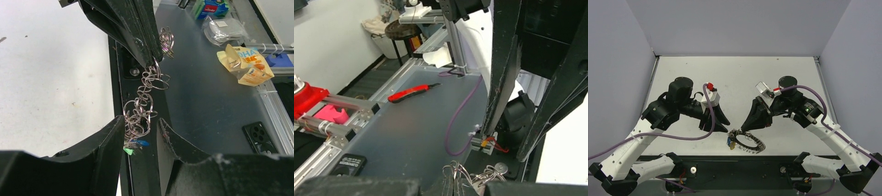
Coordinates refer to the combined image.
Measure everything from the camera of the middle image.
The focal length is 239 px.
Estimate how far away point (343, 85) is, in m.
2.267
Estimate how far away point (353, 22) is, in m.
2.231
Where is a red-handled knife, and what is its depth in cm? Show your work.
Position in the image: (415, 92)
Edges: (388, 101), (429, 84)
Apparent size = √((429 − 388)² + (101 − 84)²) = 44 px
Real size ≈ 14.2 cm
Distance = focal length × real size / apparent size = 239 × 14.2 / 44 = 77.1 cm
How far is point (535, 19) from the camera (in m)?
0.157
